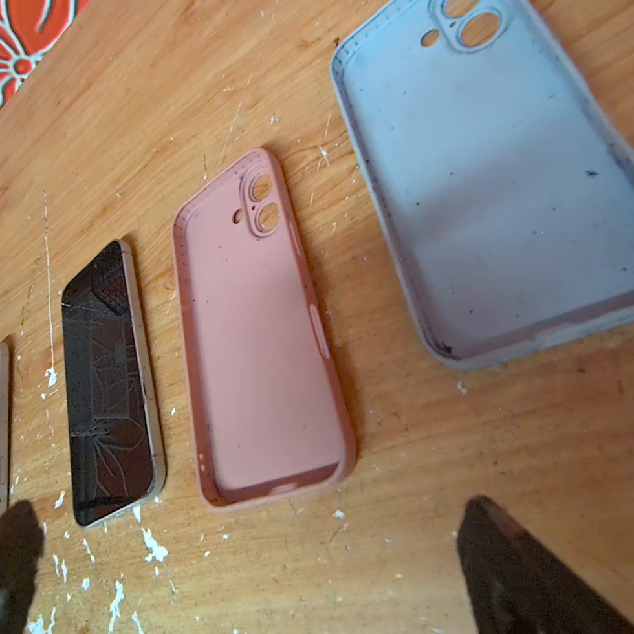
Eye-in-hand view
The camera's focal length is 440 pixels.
Please identify which of the empty pink phone case at pixel <264, 352> and the empty blue phone case at pixel <513, 184> is closest to the gripper fingertips.

closer: the empty pink phone case

